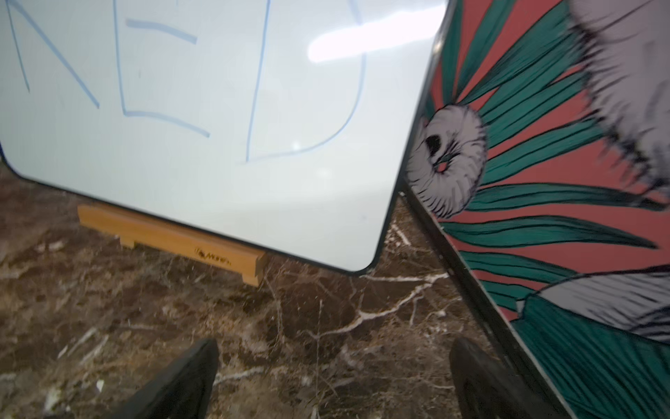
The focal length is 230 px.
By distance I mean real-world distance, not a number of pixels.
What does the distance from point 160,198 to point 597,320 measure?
0.45 m

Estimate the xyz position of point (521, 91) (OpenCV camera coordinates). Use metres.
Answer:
(0.223, -0.135, 0.274)

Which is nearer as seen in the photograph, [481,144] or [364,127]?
[364,127]

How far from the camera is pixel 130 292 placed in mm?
248

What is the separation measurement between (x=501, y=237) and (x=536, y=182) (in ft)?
0.26

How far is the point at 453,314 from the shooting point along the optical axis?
0.876 feet

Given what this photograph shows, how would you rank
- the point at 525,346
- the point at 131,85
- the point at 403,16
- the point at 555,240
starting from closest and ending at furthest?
the point at 403,16 < the point at 131,85 < the point at 555,240 < the point at 525,346

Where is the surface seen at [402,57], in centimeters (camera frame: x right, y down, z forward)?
(4.9, -10.3, 16.3)

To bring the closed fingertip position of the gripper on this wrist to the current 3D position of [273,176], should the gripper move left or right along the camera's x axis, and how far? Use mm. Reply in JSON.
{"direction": "left", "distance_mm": 53}

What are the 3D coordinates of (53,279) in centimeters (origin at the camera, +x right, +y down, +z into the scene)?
(-29.7, 6.3, 24.9)

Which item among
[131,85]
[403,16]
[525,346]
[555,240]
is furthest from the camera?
[525,346]

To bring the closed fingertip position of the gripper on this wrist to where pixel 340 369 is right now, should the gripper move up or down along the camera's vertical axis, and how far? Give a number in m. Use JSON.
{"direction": "down", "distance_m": 0.084}

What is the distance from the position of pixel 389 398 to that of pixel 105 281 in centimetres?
31.2

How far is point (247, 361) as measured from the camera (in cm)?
21.6

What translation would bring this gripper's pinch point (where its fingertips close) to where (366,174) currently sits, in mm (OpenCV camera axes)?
(28, -83, 100)

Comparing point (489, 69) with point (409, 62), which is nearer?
point (409, 62)

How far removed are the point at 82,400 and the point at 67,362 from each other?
0.04 metres

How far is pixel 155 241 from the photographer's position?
23.7 centimetres

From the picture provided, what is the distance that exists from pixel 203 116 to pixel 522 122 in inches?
13.55

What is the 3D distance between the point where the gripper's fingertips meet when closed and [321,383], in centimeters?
14.7

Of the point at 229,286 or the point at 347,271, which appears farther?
the point at 229,286

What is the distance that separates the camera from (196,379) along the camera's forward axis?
3.17 inches

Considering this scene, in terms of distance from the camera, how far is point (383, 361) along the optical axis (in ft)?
0.75

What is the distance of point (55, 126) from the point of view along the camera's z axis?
0.778 ft

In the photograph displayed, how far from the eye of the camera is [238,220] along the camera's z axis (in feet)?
0.77

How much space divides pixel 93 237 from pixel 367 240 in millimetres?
335

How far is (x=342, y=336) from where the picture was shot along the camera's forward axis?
0.24 meters
